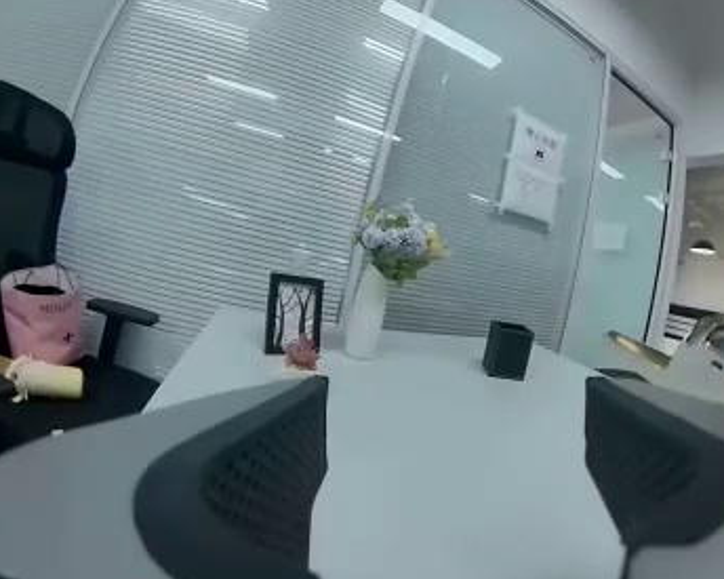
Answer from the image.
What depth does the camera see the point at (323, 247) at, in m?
1.084 metres.

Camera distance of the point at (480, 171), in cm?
114.2 centimetres.

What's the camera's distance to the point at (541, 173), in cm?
119.4 centimetres.

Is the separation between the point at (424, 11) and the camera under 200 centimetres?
Yes.

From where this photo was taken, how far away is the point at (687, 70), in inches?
49.4 inches.

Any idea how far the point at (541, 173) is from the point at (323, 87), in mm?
994 millimetres.

